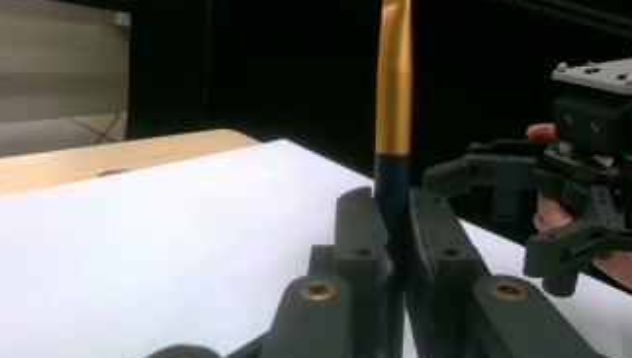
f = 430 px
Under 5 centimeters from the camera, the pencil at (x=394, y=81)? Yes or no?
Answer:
No
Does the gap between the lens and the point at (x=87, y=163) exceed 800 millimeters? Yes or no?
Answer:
No
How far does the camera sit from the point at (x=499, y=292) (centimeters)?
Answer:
Roughly 6.6 centimeters.
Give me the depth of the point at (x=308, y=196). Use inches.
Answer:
The camera is 18.7 inches from the point at (x=308, y=196).
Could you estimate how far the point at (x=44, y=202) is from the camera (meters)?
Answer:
The camera is 0.339 meters from the point at (x=44, y=202).
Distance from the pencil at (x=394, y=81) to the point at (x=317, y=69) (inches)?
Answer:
Just about 49.2 inches.
